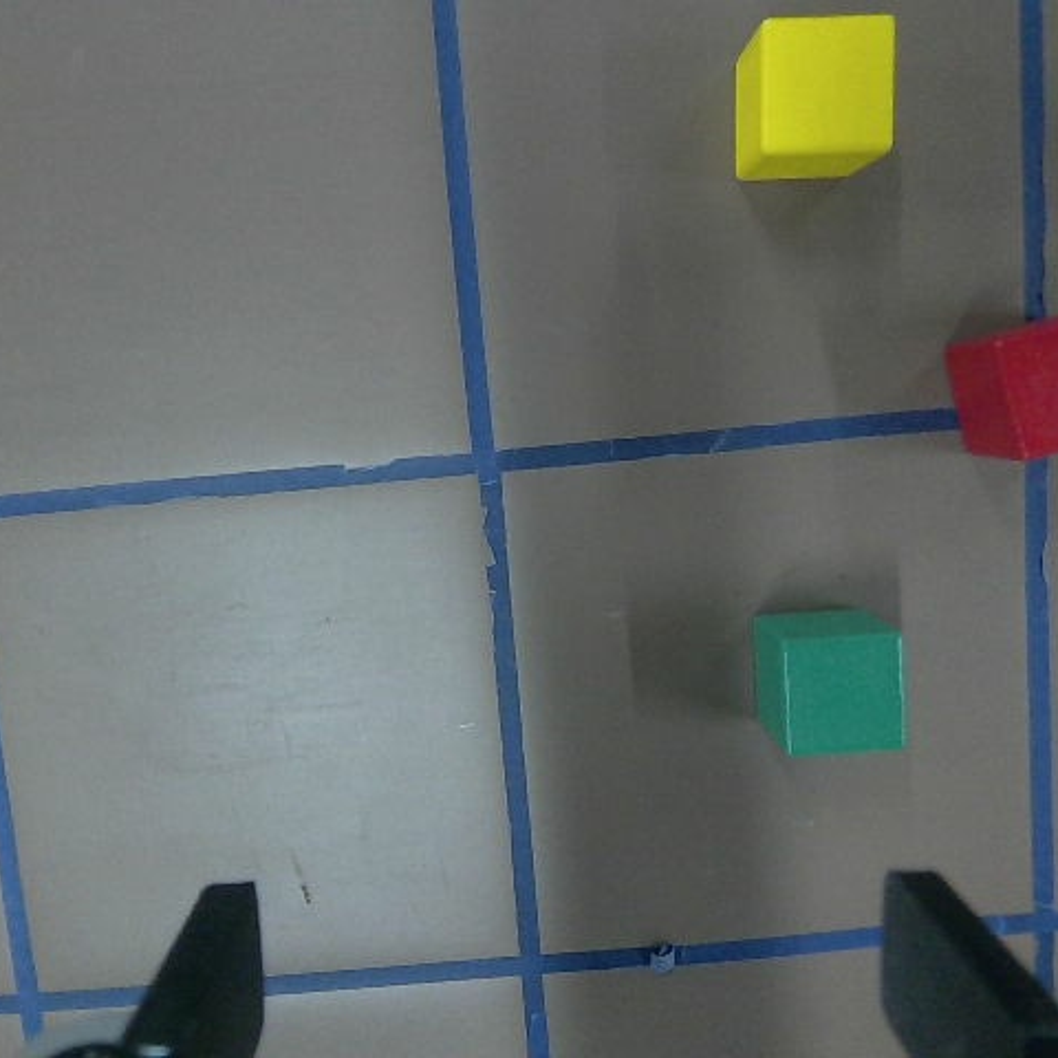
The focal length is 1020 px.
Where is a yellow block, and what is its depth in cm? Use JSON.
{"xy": [814, 76], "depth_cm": 38.2}
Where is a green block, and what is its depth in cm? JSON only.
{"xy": [827, 662], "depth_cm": 41.1}
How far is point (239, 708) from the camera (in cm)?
46.7
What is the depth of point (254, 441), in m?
0.451
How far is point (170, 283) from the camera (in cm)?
44.3
